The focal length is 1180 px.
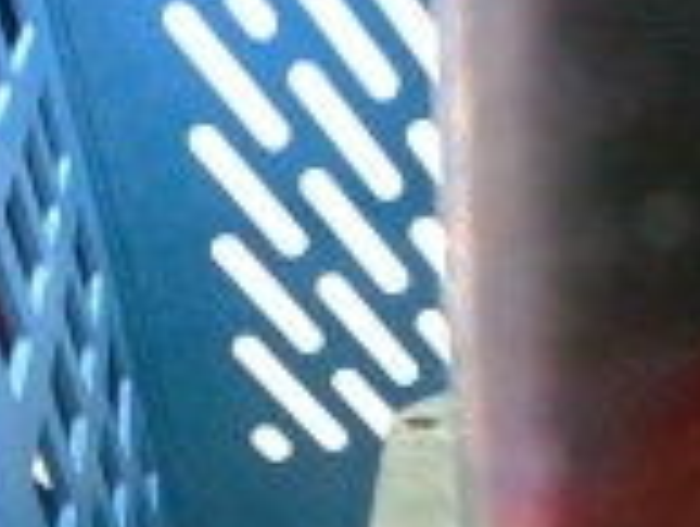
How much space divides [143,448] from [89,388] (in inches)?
1.62

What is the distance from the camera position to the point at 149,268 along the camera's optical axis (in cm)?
20.5

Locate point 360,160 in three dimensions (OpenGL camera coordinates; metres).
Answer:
(0.002, 0.017, -0.201)

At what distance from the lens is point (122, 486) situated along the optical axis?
166 mm

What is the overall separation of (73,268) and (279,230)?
5.2cm

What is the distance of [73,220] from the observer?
0.551 feet

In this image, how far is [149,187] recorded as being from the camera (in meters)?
0.20

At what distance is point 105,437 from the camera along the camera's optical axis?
0.16 metres

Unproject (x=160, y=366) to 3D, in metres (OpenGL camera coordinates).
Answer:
(-0.033, -0.019, -0.213)

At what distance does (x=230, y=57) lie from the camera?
0.629ft

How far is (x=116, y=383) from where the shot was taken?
7.15 inches

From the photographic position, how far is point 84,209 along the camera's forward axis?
0.580 feet

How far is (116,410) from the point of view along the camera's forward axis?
17.4cm

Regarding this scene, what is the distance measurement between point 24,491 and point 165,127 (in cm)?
10.6

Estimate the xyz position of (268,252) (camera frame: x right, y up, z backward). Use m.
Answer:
(-0.013, 0.001, -0.206)
